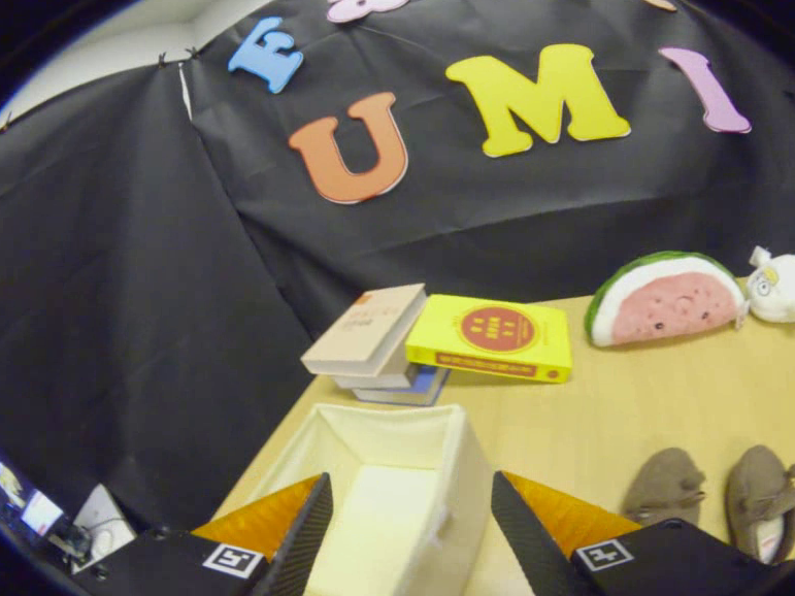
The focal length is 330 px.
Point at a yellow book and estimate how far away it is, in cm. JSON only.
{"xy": [498, 337], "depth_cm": 51.5}
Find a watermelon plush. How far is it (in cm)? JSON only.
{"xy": [672, 296], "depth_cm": 41.2}
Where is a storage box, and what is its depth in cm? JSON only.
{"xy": [402, 459], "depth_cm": 38.1}
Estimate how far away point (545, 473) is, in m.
0.34
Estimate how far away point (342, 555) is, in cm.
29.6
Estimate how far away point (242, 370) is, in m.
0.93
